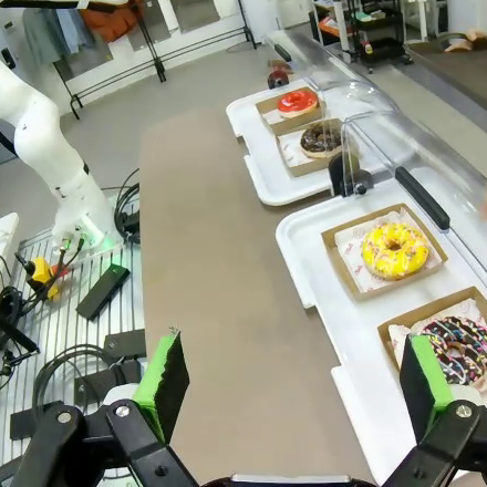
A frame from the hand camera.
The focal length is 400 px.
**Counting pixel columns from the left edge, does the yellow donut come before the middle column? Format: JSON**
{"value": "no"}

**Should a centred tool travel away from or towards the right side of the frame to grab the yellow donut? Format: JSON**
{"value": "towards"}

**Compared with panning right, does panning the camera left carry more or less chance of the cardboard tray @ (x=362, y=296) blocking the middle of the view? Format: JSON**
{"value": "less"}

